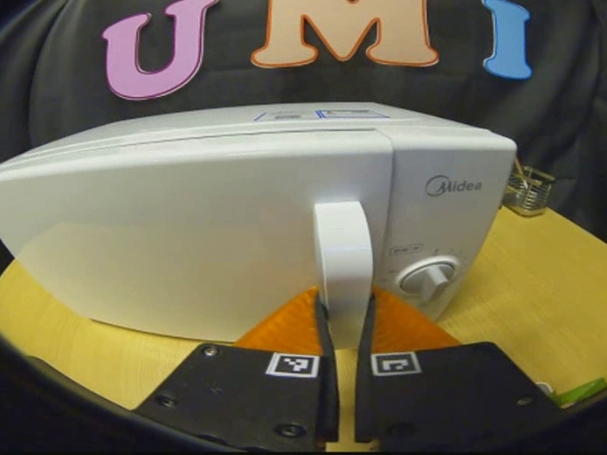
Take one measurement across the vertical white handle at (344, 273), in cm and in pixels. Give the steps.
Actual size ≈ 2.3 cm
Opposite edges: (320, 276), (373, 270)
Size in the image = sqrt((373 - 320)^2 + (276 - 270)^2) = 53 px
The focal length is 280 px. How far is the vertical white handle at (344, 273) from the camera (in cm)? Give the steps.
Distance = focal length * actual size / size in the image = 280 * 2.3 / 53 = 12.2 cm
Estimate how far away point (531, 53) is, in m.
0.49
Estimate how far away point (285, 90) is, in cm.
48.9
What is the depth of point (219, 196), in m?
0.12
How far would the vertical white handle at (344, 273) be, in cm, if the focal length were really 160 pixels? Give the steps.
Distance = focal length * actual size / size in the image = 160 * 2.3 / 53 = 6.9 cm
